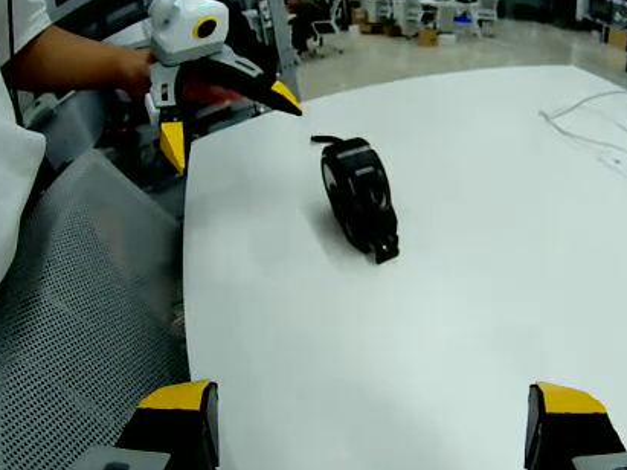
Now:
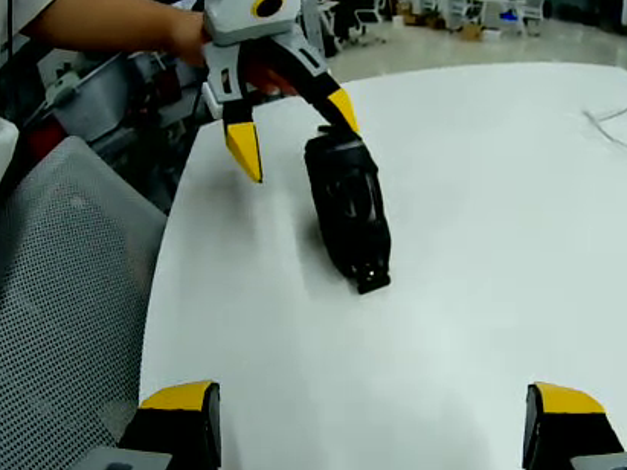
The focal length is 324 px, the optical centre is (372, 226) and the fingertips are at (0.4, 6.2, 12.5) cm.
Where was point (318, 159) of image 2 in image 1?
[336, 160]
